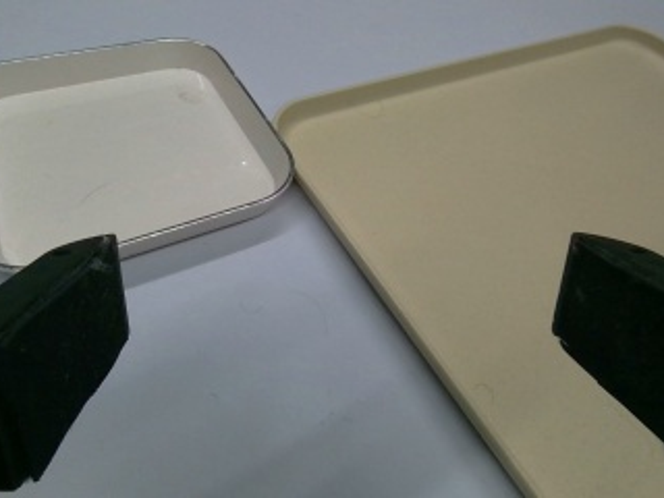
Pick the nearer of the surface at (378, 38) and the surface at (92, 57).
Options: the surface at (378, 38) | the surface at (92, 57)

the surface at (92, 57)

If you stretched a string from the surface at (92, 108) straight to the surface at (196, 77), how long would it be?
Options: 109 mm | 67 mm | 42 mm

67 mm

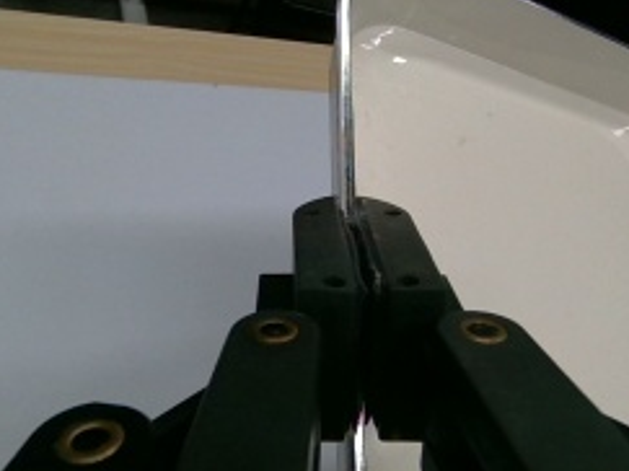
Pick the nearer of the surface at (135, 285) and the surface at (379, 94).
Options: the surface at (135, 285) | the surface at (379, 94)

the surface at (379, 94)

If you stretched a string from the surface at (392, 252) straight to the surface at (135, 285), how long would it be?
Options: 276 mm | 115 mm | 178 mm

178 mm

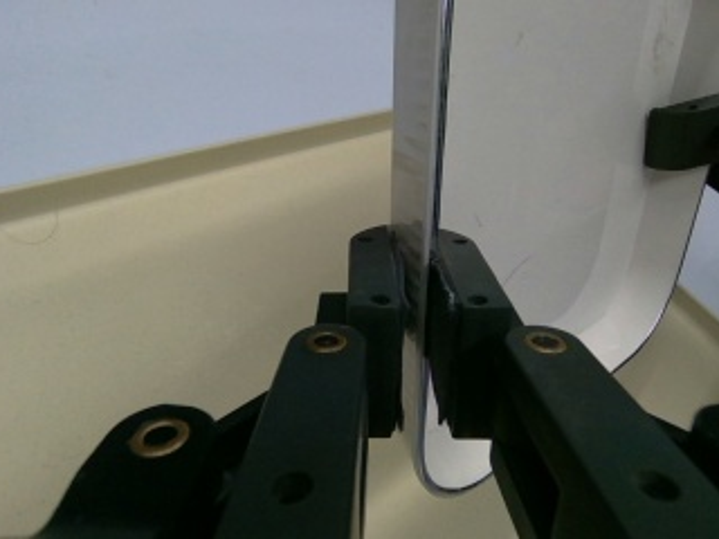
Pick the nearer of the surface at (23, 299) and the surface at (75, 30).
Options: the surface at (23, 299) | the surface at (75, 30)

the surface at (23, 299)

If you stretched a string from the surface at (66, 185) straight to the surface at (684, 70), how long would it be?
Options: 244 mm | 121 mm

244 mm

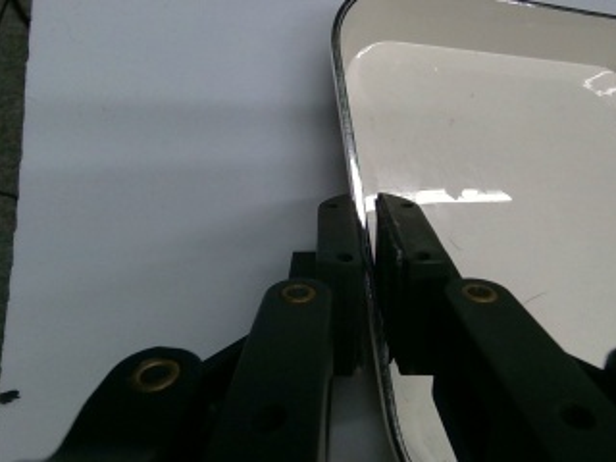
Pick the nearer of the surface at (461, 181) and the surface at (145, 332).
Options: the surface at (145, 332) | the surface at (461, 181)

the surface at (145, 332)

If you stretched a string from the surface at (551, 239) straight to the surface at (360, 120), how long would it be?
Options: 33 mm | 71 mm

71 mm

